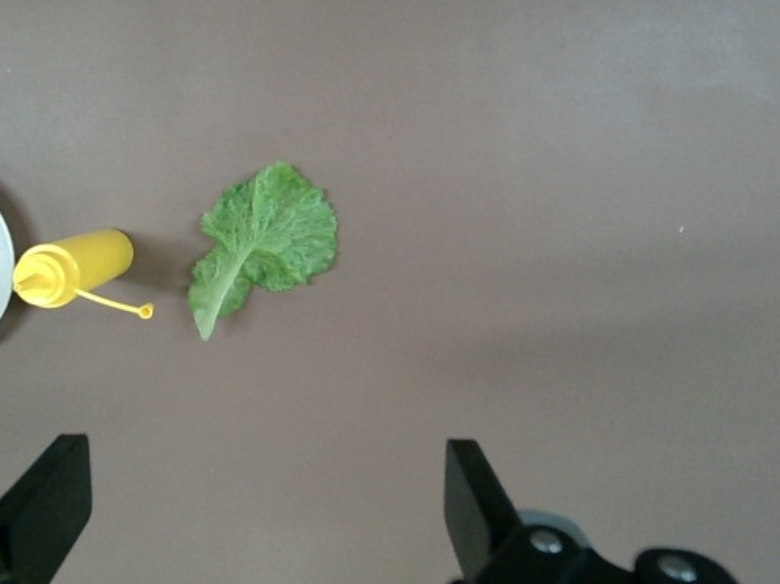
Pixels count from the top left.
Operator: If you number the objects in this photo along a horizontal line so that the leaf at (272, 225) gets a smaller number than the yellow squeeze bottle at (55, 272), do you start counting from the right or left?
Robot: right
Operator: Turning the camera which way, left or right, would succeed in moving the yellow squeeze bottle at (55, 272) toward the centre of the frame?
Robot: left
